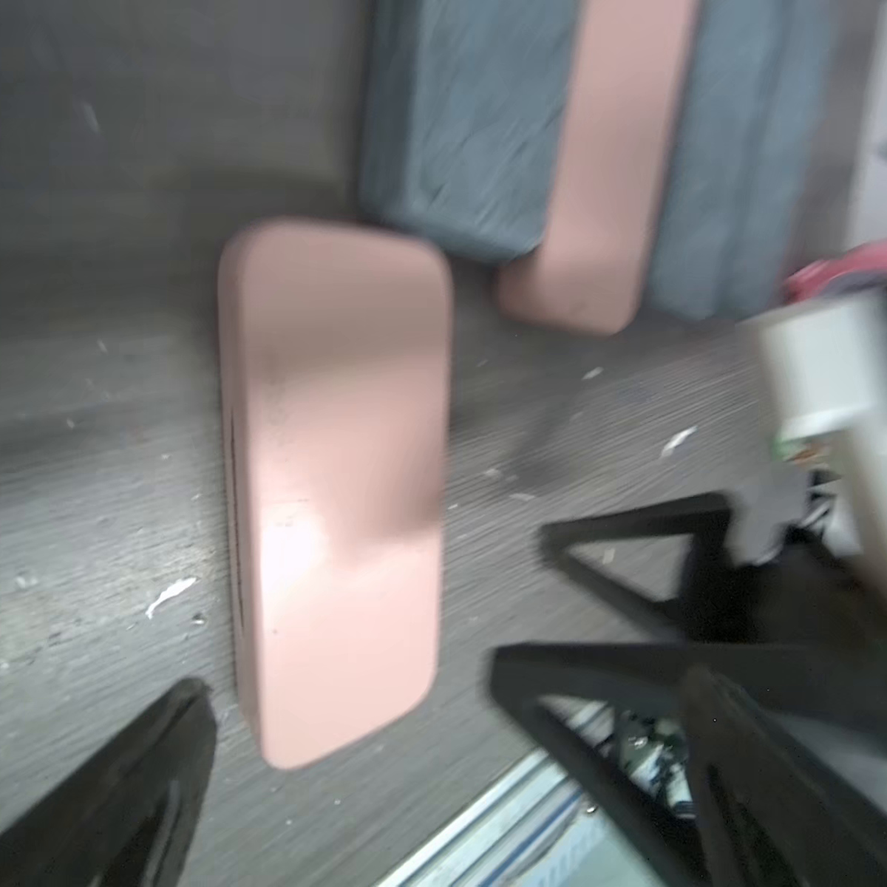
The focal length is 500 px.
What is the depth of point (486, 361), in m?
0.22
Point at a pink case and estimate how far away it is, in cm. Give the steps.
Position in the image: (335, 297)
Opposite edges: (335, 224), (335, 749)
Size in the image = 749 - 224 = 525 px
True size ~ 15.5 cm
Distance = focal length * true size / size in the image = 500 * 15.5 / 525 = 14.8 cm
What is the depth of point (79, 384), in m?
0.13
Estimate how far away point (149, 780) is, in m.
0.08
